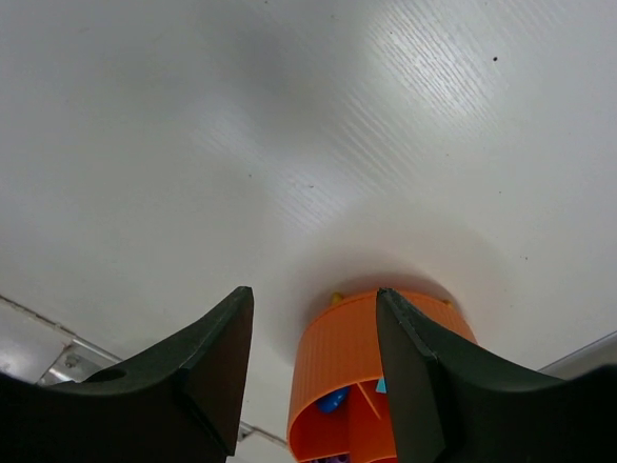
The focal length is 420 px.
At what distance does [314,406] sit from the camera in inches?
12.71

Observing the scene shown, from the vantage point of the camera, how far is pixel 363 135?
0.839 ft

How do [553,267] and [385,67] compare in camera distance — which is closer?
[385,67]

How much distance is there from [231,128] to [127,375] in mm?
206

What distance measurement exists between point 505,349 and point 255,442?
0.283 m

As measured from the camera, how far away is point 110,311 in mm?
355

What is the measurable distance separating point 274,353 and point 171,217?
0.157 metres

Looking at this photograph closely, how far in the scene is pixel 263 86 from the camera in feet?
0.796

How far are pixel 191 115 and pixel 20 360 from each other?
30.4 centimetres

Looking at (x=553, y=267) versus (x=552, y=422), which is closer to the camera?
(x=552, y=422)

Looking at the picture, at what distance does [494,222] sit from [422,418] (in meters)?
0.233

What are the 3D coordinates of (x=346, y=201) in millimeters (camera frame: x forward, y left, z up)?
(282, -26, 20)

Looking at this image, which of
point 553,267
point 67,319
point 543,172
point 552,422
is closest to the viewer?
point 552,422

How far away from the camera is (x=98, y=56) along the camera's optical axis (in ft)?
0.781

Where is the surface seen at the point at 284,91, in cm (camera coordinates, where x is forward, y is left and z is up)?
(24.3, 1.4, 8.2)

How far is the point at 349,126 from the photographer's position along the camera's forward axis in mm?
253

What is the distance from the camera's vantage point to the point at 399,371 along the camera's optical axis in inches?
4.17

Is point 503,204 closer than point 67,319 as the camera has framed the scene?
Yes

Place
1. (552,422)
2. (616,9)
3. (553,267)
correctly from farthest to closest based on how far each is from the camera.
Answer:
1. (553,267)
2. (616,9)
3. (552,422)

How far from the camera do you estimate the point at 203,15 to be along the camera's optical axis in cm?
22.3

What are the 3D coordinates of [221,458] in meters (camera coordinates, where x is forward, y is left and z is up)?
(0.099, 0.021, -0.055)

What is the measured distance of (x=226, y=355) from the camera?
0.104 metres

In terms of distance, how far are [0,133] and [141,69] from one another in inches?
4.26
